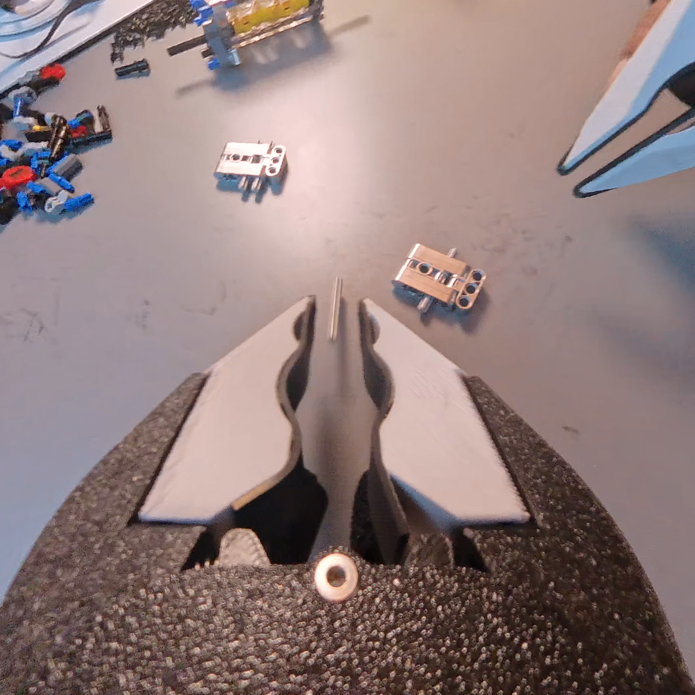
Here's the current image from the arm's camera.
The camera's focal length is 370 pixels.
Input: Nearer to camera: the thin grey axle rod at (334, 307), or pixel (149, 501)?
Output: pixel (149, 501)
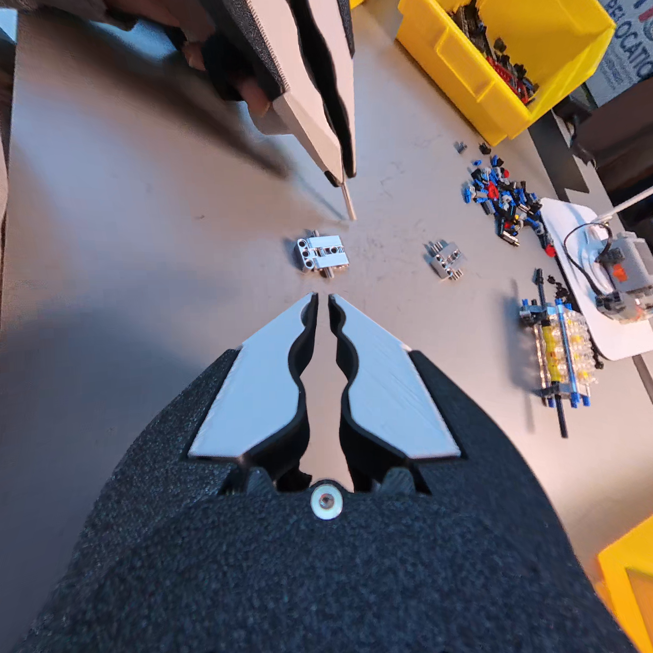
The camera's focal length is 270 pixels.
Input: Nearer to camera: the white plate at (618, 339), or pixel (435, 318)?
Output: pixel (435, 318)
